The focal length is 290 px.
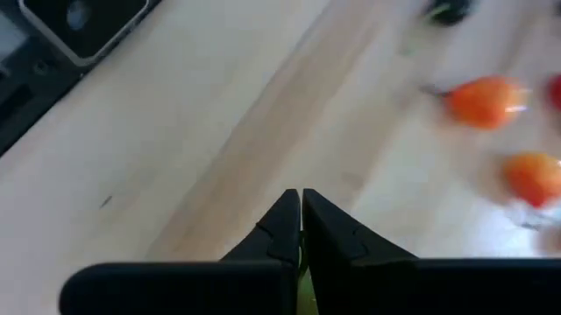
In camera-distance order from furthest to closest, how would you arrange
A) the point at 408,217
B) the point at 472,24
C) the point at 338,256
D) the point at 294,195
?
1. the point at 472,24
2. the point at 408,217
3. the point at 294,195
4. the point at 338,256

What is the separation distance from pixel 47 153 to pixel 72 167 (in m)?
0.011

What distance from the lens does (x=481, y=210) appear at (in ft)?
0.577

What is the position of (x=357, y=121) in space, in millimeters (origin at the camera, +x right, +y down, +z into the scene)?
(45, -20, 159)

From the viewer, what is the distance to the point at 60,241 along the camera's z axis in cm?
11.7

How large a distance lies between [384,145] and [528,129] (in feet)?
0.380

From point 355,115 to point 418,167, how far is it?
50mm

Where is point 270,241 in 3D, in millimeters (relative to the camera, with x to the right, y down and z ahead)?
(-1, 19, 66)

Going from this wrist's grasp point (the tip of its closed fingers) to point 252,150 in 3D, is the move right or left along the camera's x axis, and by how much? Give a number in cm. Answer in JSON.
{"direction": "left", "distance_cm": 2.2}

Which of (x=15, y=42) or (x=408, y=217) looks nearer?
(x=15, y=42)

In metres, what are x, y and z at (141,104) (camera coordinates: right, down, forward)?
(-0.062, -0.025, 0.131)

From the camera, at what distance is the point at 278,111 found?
14.7 cm

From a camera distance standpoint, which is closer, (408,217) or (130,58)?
(130,58)

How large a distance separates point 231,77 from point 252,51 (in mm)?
19

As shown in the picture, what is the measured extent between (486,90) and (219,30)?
151 mm

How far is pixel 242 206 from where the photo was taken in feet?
0.452

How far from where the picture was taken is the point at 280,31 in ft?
0.500

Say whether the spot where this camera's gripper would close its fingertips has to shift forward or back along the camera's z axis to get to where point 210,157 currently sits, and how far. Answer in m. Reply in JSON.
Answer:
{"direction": "forward", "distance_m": 0.027}

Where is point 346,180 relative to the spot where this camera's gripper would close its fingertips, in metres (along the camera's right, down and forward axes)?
(0.027, -0.006, 0.044)

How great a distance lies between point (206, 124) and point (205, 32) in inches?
1.84

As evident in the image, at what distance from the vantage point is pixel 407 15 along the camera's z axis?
17.6 centimetres

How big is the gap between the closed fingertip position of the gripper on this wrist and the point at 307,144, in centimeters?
4.8

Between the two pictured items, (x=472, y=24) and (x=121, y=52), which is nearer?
(x=121, y=52)

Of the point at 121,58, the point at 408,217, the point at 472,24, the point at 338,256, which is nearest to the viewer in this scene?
the point at 338,256

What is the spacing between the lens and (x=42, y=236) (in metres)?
0.116

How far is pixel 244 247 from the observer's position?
0.210 feet

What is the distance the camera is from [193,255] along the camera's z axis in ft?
0.426
